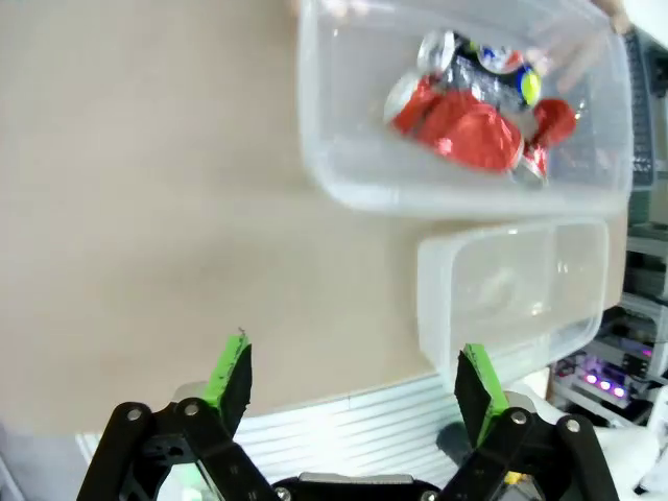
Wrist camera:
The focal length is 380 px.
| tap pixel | Not visible |
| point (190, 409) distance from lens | 9 centimetres |
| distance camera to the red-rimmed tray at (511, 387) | No red-rimmed tray visible |
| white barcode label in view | No |
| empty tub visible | Yes |
